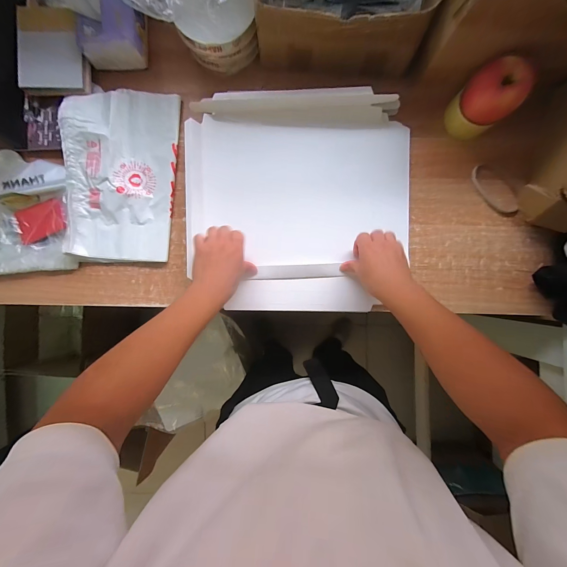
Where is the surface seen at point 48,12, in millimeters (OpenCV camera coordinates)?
(-430, -495, 476)

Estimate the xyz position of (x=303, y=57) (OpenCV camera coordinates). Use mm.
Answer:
(34, -388, 446)

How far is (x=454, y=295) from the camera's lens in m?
0.480

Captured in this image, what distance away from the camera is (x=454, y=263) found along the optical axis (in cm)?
47.8

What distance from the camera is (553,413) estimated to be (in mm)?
230

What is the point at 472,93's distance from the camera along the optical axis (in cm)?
40.0

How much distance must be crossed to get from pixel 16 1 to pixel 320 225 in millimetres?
642

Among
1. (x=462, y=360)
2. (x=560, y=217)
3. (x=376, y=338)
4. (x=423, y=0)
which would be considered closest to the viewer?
(x=462, y=360)

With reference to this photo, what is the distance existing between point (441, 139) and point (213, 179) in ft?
1.393

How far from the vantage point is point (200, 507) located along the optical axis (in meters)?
0.208

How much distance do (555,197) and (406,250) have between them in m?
0.225

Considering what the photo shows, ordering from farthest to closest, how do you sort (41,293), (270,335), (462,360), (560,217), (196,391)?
(270,335) > (196,391) > (41,293) > (560,217) > (462,360)

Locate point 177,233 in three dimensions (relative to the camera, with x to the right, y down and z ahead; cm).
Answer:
(-19.6, -9.3, 48.4)

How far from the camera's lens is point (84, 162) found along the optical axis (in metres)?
0.458

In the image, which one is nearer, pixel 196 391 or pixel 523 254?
pixel 523 254

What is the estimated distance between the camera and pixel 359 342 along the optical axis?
1277mm

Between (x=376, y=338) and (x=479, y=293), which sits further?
(x=376, y=338)

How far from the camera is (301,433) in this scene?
0.979ft

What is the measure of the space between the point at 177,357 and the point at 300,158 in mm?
399

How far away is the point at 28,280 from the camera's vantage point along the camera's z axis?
49.5 centimetres

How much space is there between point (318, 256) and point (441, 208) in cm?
23.8

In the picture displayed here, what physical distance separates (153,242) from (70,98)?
11.09 inches

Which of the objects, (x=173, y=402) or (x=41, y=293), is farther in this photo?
(x=173, y=402)
